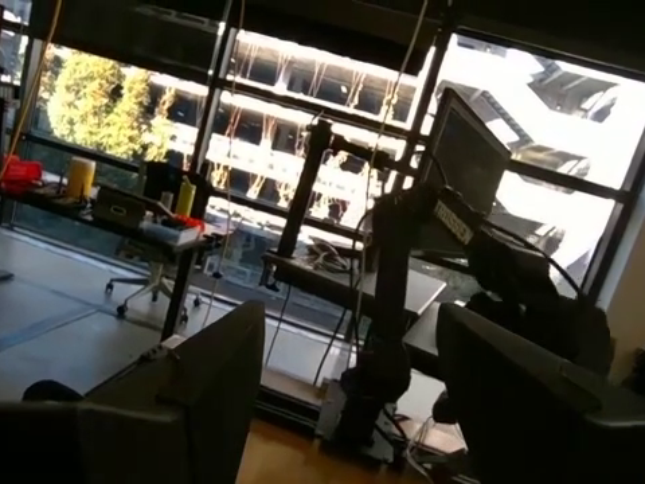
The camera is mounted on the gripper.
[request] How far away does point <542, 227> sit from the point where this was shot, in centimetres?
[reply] 331.3 cm
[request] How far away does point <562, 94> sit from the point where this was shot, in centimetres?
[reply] 316.1 cm
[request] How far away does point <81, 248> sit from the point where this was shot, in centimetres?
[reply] 353.3 cm
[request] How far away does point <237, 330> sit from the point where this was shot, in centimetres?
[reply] 8.5 cm
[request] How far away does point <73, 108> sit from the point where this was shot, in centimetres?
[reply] 346.2 cm
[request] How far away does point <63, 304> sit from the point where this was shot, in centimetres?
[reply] 272.7 cm
